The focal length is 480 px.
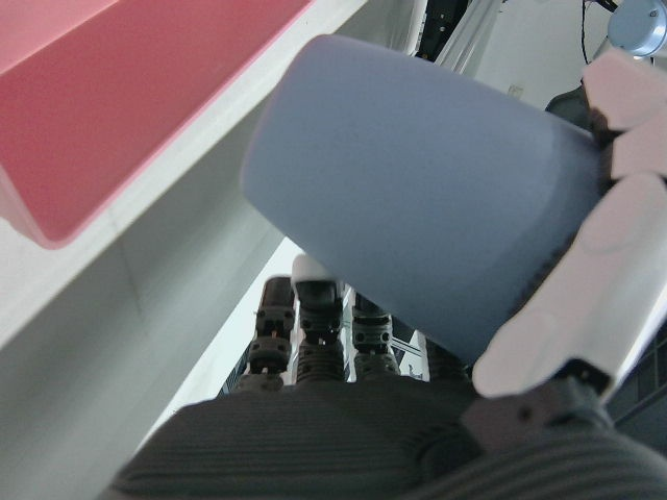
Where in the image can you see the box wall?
(126, 104)

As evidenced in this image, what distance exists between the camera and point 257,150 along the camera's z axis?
0.123 m

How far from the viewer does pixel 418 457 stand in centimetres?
8.5

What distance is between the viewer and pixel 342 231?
118mm

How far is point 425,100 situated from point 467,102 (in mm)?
11

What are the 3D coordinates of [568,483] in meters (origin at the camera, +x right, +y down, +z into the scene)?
(0.033, 0.033, 0.068)

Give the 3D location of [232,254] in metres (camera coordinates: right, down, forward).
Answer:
(-0.144, 0.002, 0.681)

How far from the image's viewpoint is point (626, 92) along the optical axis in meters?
0.098

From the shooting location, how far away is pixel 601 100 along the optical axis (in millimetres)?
101

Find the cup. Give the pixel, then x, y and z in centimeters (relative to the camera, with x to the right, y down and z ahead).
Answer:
(417, 199), at (1.9, -1.2, 10.9)

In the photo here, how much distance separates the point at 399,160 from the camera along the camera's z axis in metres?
0.110

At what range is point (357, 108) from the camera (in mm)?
114

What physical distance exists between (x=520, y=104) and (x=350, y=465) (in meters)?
0.094

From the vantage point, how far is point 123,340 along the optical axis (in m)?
0.500

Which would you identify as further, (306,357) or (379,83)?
(306,357)

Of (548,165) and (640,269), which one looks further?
(548,165)

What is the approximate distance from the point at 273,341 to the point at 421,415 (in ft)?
0.340

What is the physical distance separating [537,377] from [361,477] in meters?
0.034

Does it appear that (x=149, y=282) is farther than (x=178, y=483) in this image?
Yes
